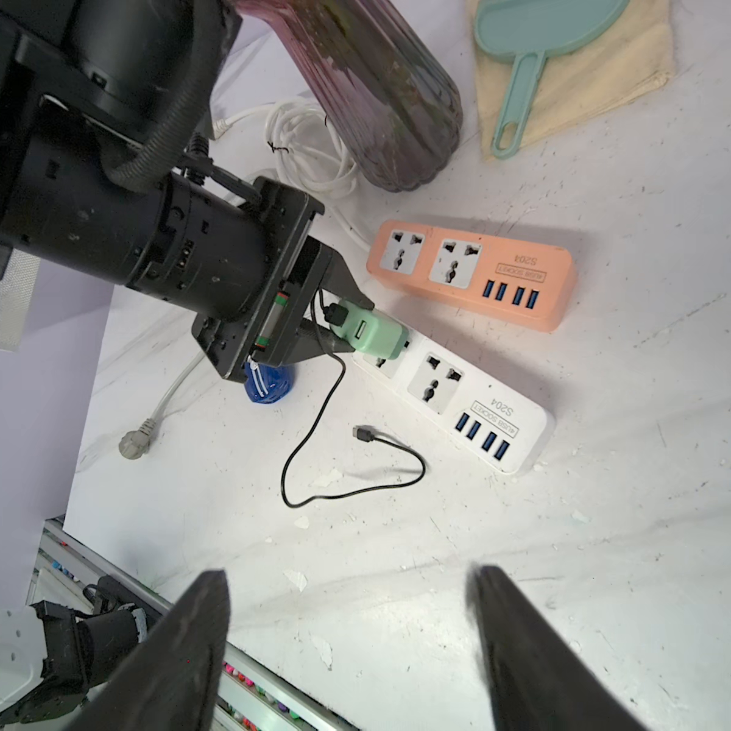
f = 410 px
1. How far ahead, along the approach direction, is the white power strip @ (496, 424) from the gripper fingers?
roughly 7 inches
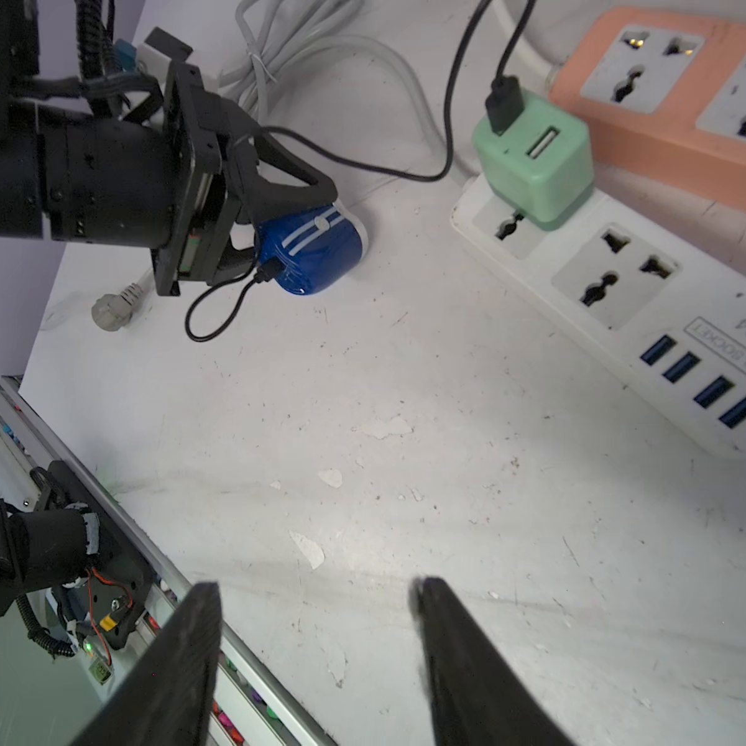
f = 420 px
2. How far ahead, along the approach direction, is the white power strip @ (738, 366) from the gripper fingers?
roughly 3 inches
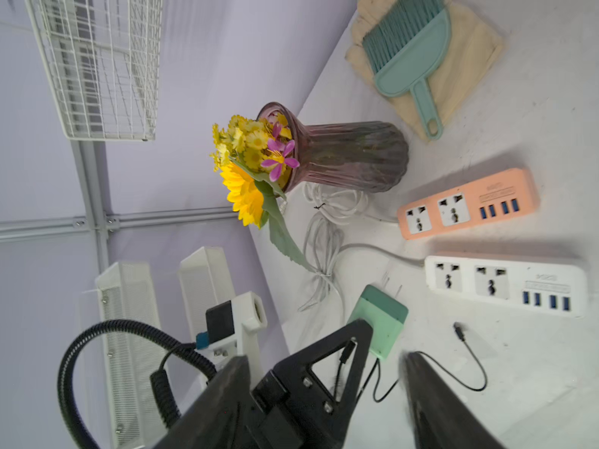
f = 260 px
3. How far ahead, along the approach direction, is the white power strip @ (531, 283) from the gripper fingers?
roughly 6 inches
